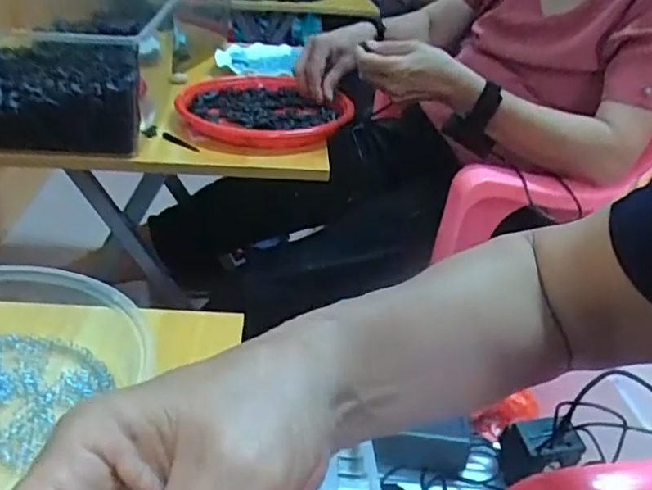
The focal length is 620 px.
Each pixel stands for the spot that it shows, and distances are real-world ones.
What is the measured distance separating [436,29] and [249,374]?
981 millimetres

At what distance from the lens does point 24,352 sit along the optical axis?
38.8 cm

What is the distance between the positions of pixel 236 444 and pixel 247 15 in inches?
74.25

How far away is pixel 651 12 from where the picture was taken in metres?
0.737

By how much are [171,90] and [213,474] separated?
3.162ft

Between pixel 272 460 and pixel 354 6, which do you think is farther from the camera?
pixel 354 6

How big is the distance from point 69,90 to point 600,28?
64.8 centimetres

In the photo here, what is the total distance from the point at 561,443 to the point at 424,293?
1.537 feet

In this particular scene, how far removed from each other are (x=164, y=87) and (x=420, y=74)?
1.580 feet

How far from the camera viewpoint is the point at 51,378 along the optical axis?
371 millimetres

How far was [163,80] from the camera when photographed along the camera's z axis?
1029 mm

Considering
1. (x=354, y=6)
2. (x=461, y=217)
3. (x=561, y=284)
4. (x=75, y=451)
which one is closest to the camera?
(x=75, y=451)

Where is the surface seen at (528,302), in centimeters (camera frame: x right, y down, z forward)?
(10.4, 3.0, 32.3)

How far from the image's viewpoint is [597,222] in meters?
0.335

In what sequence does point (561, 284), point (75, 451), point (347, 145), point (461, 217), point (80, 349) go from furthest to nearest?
point (347, 145), point (461, 217), point (80, 349), point (561, 284), point (75, 451)

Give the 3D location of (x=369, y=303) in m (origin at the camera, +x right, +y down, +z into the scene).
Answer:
(0.019, 0.026, 0.275)

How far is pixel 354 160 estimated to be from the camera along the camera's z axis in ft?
3.717

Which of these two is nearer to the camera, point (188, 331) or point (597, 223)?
point (597, 223)

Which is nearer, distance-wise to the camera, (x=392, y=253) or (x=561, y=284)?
(x=561, y=284)

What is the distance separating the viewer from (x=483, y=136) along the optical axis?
2.542 ft

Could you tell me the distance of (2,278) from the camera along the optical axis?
15.58 inches

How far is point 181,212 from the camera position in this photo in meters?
1.197

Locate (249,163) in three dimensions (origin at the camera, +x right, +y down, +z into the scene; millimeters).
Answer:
(-92, -97, 748)
